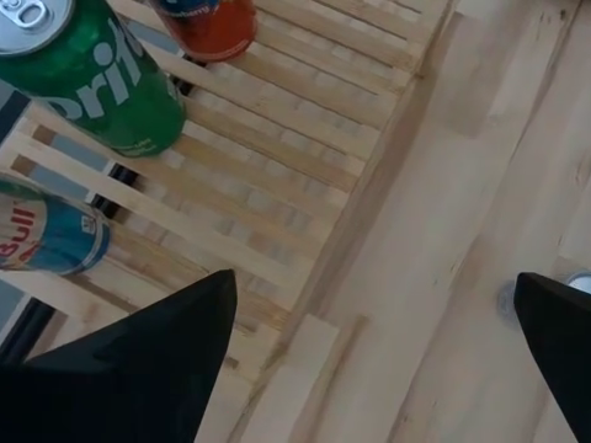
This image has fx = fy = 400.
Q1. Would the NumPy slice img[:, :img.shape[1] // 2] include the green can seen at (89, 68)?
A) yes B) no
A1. A)

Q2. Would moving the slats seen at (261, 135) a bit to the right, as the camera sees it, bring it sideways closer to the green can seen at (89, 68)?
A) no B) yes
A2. A)

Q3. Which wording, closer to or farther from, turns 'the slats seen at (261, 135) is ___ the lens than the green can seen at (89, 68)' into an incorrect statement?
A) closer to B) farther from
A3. A)

